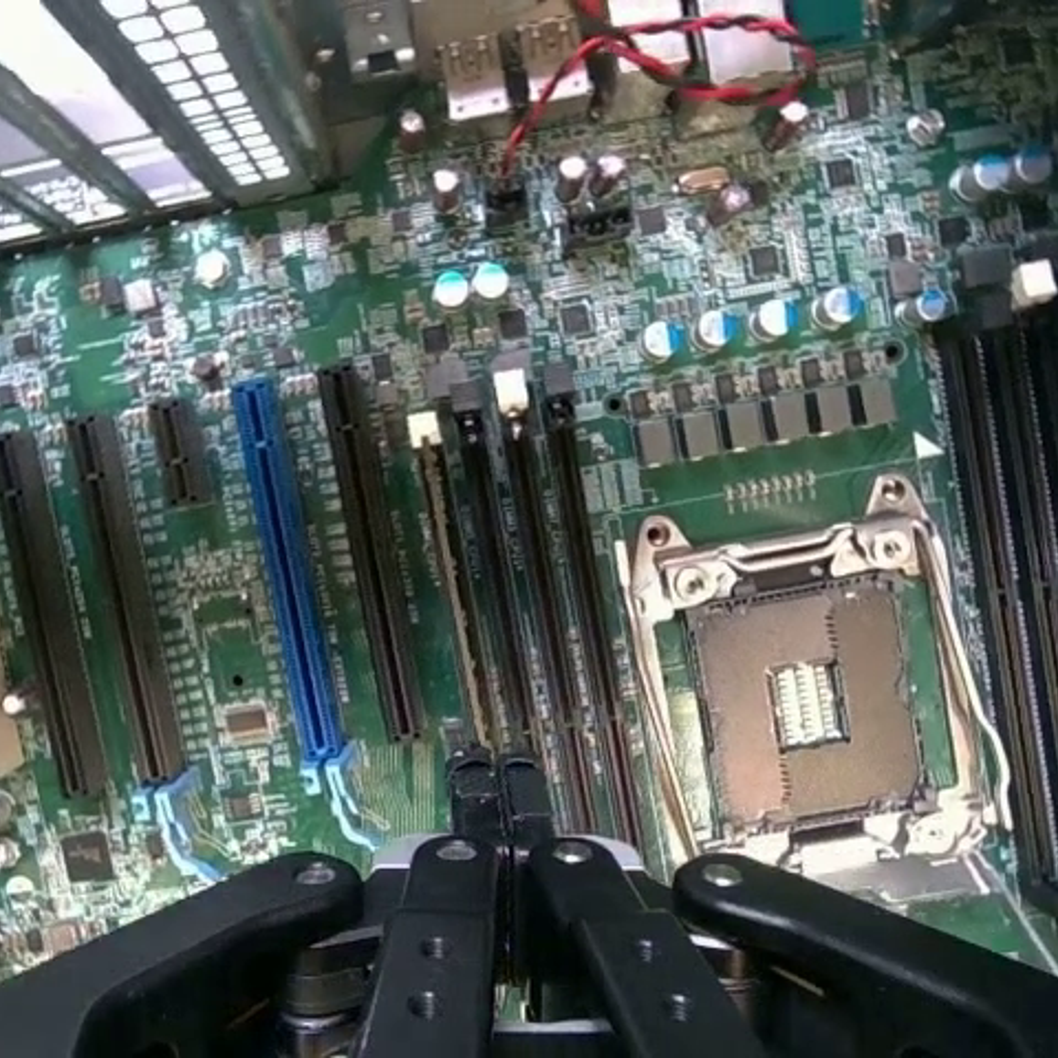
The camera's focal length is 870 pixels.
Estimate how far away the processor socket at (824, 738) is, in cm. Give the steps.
Actual size ≈ 8.2 cm
Opposite edges: (788, 531), (848, 868)
Size in pixels = sqrt((848 - 788)^2 + (868 - 531)^2) = 342 px
Depth = focal length * actual size / size in pixels = 870 * 8.2 / 342 = 20.9 cm
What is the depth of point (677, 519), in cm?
20.7
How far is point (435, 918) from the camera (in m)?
0.091
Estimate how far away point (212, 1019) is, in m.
0.090
